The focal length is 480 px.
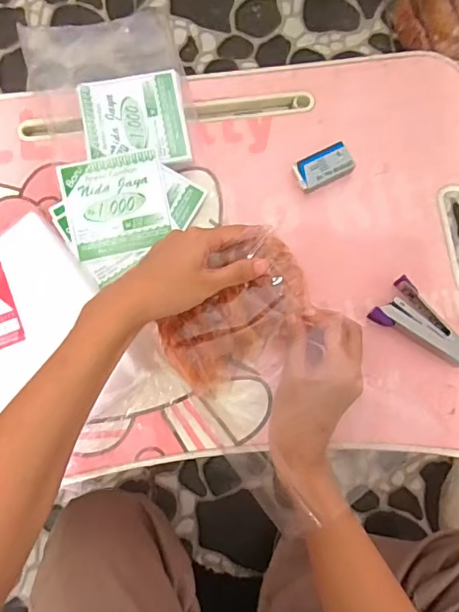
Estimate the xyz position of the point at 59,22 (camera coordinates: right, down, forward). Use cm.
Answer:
(-26.0, -43.1, 77.2)

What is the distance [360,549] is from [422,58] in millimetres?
446

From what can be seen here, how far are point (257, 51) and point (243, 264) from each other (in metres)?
0.53

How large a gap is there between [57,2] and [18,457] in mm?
763

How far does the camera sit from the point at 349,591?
1.018 ft

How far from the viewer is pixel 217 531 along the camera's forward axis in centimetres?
60.4

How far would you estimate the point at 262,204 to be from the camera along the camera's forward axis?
0.46 m

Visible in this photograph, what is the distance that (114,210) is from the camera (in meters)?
0.44

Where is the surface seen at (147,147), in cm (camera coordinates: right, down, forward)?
(-7.4, -14.2, 44.8)

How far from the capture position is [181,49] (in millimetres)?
764

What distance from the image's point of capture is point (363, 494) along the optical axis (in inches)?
24.09

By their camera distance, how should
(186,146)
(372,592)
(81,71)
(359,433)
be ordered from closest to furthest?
1. (372,592)
2. (359,433)
3. (186,146)
4. (81,71)

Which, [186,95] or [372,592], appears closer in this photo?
[372,592]

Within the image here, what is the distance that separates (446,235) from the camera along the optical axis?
0.45m

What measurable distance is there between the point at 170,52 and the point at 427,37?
368mm

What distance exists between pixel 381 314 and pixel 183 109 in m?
0.26

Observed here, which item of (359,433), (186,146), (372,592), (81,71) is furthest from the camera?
(81,71)

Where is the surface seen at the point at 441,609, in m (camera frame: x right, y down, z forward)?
(0.196, 0.282, 0.432)

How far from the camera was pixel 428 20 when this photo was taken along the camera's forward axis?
0.69 meters

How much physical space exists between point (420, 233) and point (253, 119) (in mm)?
190

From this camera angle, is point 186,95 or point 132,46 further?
point 132,46

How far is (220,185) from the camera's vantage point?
1.507 feet

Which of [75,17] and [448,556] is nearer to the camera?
[448,556]
